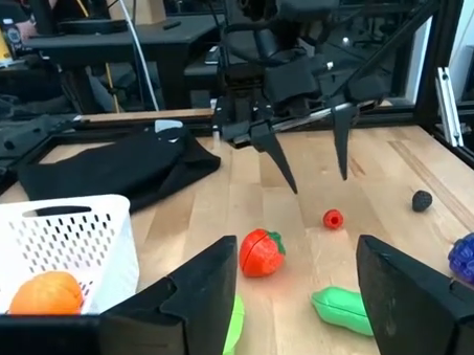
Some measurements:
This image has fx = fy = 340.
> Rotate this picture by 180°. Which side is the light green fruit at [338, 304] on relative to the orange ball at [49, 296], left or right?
Left
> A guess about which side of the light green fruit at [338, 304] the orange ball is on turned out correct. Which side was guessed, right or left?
Left
